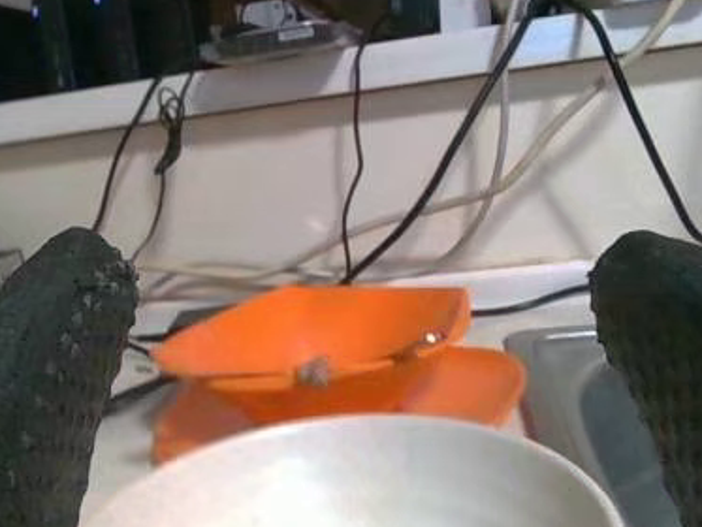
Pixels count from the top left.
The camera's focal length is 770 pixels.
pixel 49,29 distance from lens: 27.5in
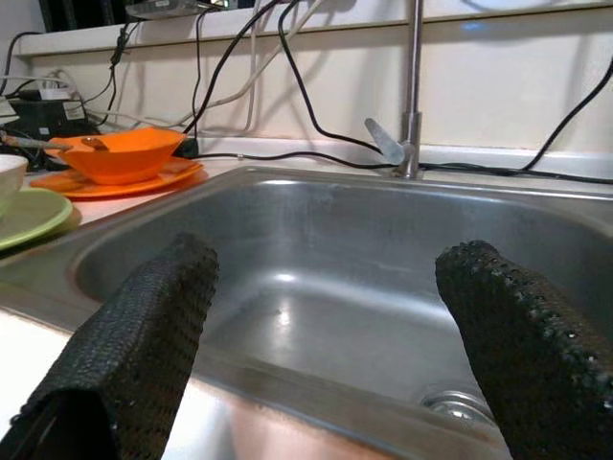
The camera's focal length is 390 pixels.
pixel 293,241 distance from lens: 22.2in
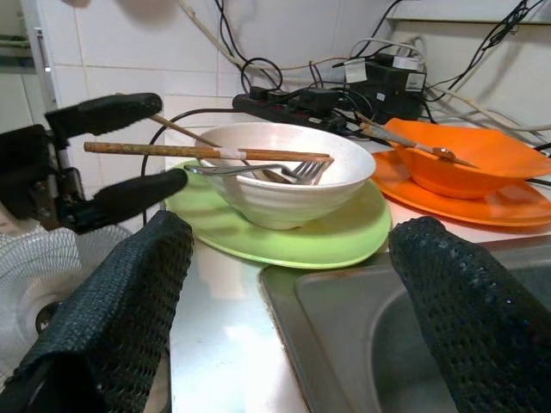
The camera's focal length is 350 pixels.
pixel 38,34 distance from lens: 28.7in
